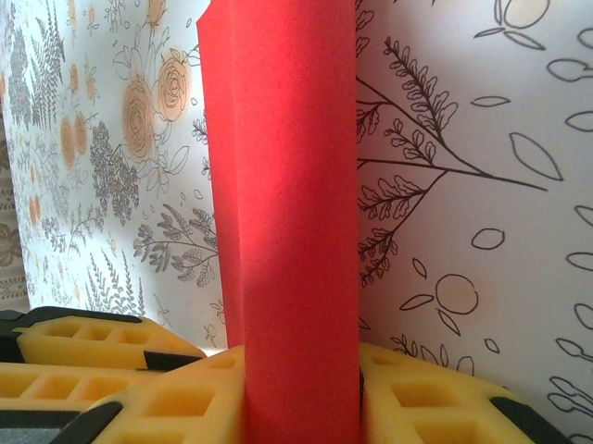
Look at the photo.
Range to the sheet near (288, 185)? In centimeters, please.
Looks like 5.9 centimeters.
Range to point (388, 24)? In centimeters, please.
Looks like 8.1 centimeters.
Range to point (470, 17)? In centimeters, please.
Looks like 6.8 centimeters.
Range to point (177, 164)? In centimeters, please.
Looks like 15.8 centimeters.
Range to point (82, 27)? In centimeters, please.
Looks like 23.2 centimeters.
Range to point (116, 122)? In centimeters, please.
Looks like 20.6 centimeters.
